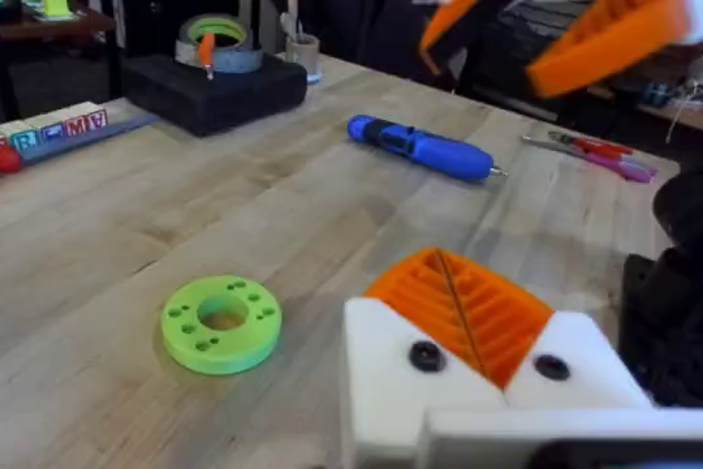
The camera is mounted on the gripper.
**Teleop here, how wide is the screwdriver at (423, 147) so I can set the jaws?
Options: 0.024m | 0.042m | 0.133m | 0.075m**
0.042m

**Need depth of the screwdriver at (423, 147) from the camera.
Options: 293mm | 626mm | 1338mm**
626mm

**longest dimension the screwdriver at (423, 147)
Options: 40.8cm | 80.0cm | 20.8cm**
20.8cm

